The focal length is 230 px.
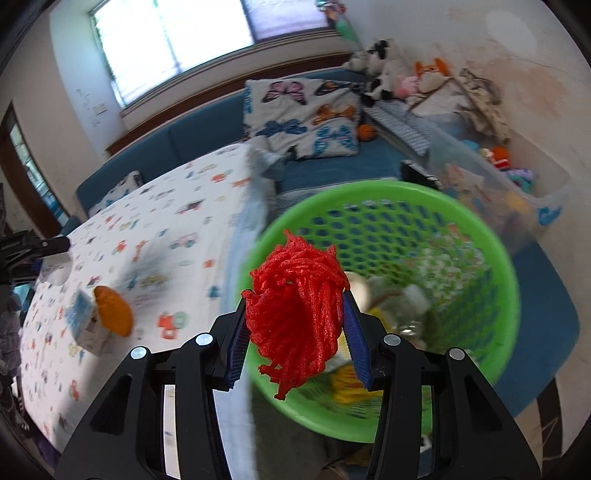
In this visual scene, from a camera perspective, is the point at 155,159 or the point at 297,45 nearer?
the point at 155,159

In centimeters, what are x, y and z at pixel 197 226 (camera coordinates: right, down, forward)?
(-14.6, -1.6, 30.9)

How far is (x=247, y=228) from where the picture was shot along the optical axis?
11.16 inches

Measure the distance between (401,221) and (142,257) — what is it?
385 mm

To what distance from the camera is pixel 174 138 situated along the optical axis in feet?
3.590

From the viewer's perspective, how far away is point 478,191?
0.410m

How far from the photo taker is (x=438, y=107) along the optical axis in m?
0.590

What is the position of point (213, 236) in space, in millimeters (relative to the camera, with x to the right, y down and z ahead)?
(-109, -3, 283)

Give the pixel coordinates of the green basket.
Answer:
(505, 295)

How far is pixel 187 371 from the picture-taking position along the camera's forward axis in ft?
0.181

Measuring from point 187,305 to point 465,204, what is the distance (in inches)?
25.22

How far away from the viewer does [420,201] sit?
9.54 inches

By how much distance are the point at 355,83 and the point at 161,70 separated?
1671 mm

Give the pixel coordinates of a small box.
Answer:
(86, 325)

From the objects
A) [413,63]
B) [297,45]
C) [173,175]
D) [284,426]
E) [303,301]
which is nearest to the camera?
[303,301]

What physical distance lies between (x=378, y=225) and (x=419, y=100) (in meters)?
0.728

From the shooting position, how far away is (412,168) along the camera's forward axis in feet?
2.105

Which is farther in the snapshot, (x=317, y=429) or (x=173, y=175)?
(x=173, y=175)

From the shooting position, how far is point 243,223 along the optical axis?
0.945ft
